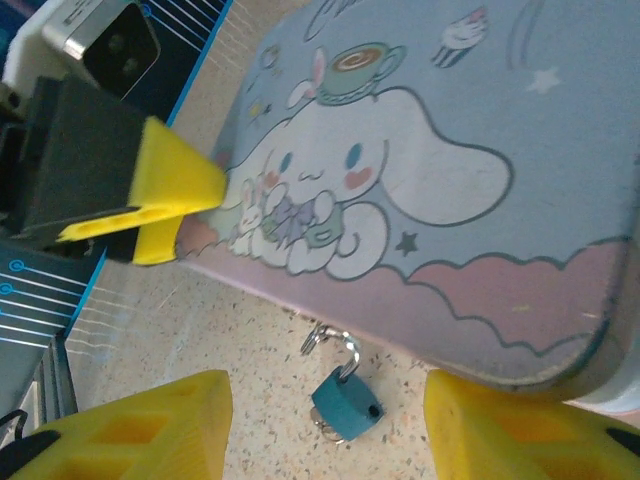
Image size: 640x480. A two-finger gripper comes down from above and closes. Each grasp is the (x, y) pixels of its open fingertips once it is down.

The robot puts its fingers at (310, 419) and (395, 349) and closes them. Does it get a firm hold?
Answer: Yes

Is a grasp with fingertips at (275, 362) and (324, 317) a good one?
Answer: No

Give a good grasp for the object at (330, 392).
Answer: [[336, 348], [375, 453]]

